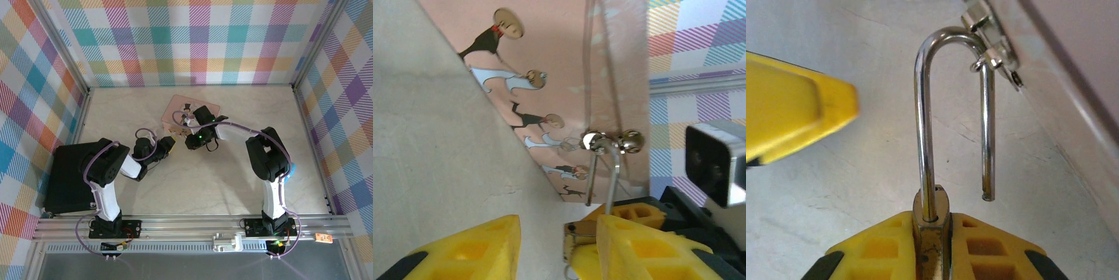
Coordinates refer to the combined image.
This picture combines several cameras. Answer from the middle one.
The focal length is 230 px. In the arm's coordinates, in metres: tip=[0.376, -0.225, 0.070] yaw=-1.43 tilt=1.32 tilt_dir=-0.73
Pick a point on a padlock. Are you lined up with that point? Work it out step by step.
Padlock: at (580, 238)
Spot straight below the gripper: (461, 222)
Error right in the picture ≈ 0.049 m
Error up in the picture ≈ -0.013 m
Picture right, in the arm's axes = (cos(yaw), sin(yaw)) = (cos(-1.43), sin(-1.43)) = (0.140, -0.990)
Picture up, in the arm's axes = (-sin(yaw), cos(yaw)) = (0.990, 0.140)
Move = error right · picture right + error up · picture up = 0.049 · (0.140, -0.990) + (-0.013) · (0.990, 0.140) = (-0.006, -0.050) m
Goal = tip + move = (0.376, -0.225) + (-0.006, -0.050) = (0.370, -0.275) m
Length of the move = √((-0.006)² + (-0.050)²) = 0.050 m
Lined up (within 0.02 m)? 0.050 ≥ 0.02, so no
